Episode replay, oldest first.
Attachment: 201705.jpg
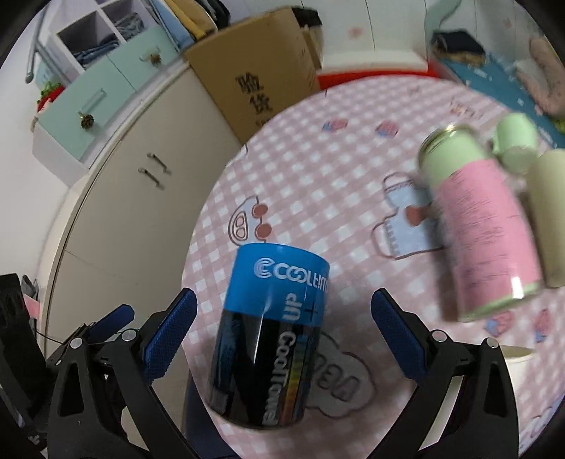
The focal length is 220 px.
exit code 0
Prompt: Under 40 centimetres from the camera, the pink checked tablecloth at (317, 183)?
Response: Yes

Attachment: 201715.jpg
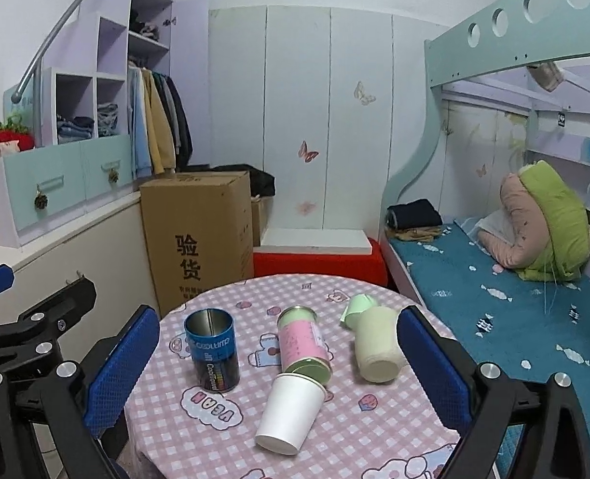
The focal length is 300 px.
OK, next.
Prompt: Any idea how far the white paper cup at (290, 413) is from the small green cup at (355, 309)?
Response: 25.1 centimetres

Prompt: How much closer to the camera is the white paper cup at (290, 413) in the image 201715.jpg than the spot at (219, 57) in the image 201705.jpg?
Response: 36.1 centimetres

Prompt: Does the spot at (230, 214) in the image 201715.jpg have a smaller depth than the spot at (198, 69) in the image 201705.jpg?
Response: No

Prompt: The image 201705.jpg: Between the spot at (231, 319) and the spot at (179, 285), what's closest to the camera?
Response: The spot at (231, 319)

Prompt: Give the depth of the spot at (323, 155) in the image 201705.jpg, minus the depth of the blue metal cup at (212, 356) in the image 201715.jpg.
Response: -11.9 centimetres

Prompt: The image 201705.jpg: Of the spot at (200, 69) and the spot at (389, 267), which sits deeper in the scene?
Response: The spot at (200, 69)

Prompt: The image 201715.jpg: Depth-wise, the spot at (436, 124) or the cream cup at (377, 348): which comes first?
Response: The cream cup at (377, 348)

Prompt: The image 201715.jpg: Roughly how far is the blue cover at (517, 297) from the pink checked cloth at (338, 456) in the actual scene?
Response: 120.6 centimetres

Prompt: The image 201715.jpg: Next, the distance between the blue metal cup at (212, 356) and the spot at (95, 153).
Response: 106.9 centimetres

